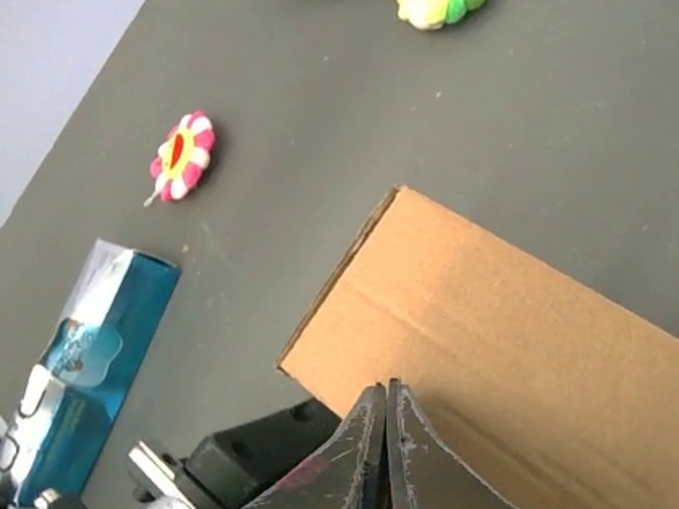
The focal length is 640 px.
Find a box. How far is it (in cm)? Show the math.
Pixel: (78, 383)
Endpoints: (23, 506), (138, 252)
Size in pixels = √((138 − 23)² + (506 − 252)²) = 279 px
Actual size ≈ 18.5 cm
Distance = focal length × actual size / size in pixels = 640 × 18.5 / 279 = 42.4 cm
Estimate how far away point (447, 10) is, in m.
0.401
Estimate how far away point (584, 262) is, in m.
0.339
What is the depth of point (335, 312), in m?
0.164
